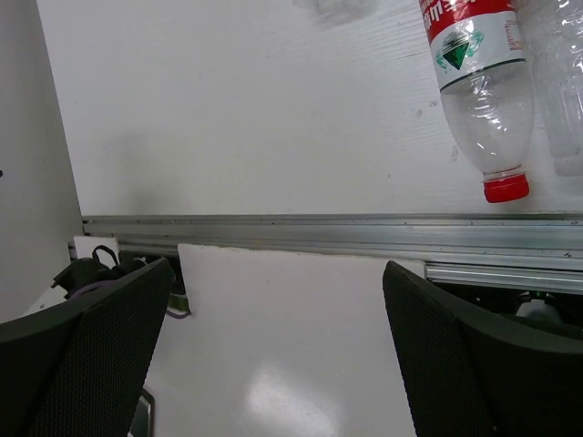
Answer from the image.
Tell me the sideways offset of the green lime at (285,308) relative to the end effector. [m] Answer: Not in view
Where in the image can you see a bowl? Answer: Not in this picture
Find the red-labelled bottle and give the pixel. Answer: (475,100)
